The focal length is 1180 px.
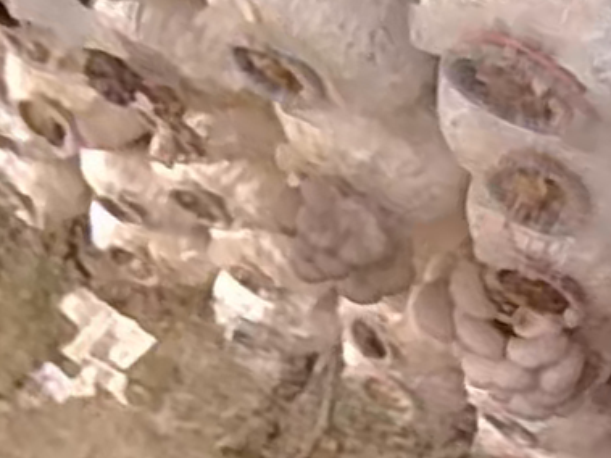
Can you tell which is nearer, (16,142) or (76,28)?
(76,28)

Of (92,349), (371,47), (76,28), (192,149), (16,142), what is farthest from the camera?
(92,349)

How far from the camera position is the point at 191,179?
3.404ft

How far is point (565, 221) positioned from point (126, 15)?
13.82 inches

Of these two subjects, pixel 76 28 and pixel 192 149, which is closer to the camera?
pixel 76 28

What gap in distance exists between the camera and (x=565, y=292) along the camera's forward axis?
0.704m

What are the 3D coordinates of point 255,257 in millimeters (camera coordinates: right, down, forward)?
(-46, 27, 1135)

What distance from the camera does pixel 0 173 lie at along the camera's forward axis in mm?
1336

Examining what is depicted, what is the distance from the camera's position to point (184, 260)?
1.275 meters

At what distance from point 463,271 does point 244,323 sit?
1.561ft

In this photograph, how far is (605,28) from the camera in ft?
1.455

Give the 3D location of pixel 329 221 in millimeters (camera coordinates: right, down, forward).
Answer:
(15, -4, 740)

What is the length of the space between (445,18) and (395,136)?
249mm

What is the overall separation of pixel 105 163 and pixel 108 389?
1.138 ft

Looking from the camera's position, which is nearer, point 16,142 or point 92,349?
point 16,142

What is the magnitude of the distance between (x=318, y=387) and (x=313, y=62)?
79.2cm

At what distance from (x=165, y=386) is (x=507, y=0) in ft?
3.314

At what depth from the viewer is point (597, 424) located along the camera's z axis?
103.3 cm

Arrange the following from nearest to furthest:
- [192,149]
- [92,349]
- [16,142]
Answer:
[192,149] → [16,142] → [92,349]

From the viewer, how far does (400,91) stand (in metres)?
0.661

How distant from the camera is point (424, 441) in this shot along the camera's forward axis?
132.1 centimetres

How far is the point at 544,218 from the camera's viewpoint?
2.002ft

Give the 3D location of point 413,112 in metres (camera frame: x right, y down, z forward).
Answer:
(0.066, -0.071, 0.720)
